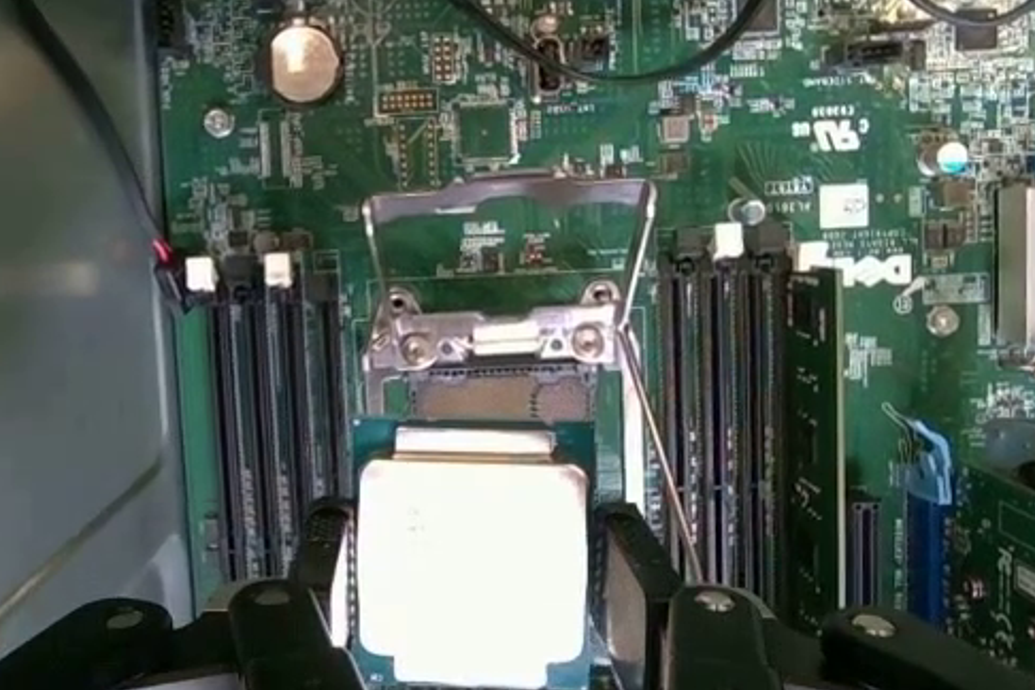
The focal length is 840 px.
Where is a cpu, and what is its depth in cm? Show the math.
Location: (471, 571)
Edge pixels: (469, 686), (475, 428)
Span in pixels = sqrt((475 - 469)^2 + (686 - 428)^2) = 258 px
Physical span ≈ 4.4 cm
Distance from the camera = focal length * physical span / span in pixels = 840 * 4.4 / 258 = 14.3 cm
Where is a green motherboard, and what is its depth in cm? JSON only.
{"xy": [482, 133], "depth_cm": 22.8}
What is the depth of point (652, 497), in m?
0.232
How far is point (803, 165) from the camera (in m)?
0.226
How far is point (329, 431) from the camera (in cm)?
22.9
